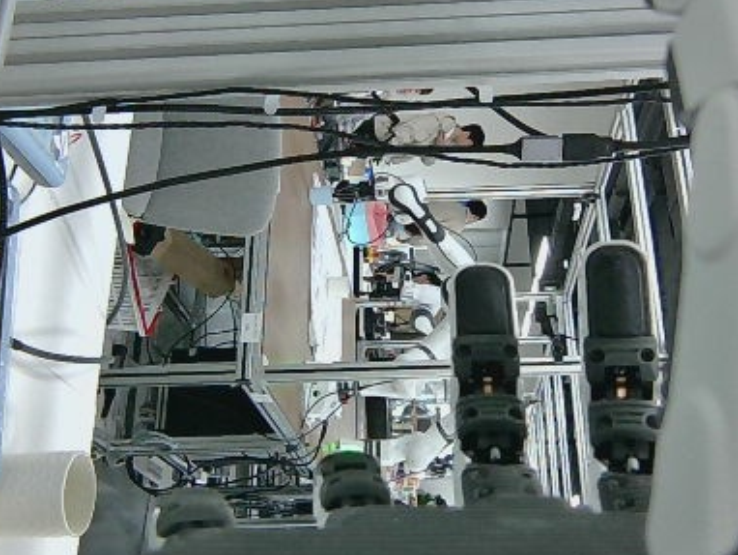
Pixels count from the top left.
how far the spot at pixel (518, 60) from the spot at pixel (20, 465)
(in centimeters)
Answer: roughly 64.4cm
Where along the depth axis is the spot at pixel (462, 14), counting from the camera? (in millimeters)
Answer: The spot at pixel (462, 14) sits about 521mm away.
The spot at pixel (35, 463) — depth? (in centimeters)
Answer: Around 89.4cm.
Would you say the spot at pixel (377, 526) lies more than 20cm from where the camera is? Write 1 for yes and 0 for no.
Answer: 0
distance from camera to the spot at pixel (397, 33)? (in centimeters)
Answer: The camera is 52.2cm from the spot at pixel (397, 33).
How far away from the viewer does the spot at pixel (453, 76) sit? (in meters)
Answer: It's about 0.526m away.
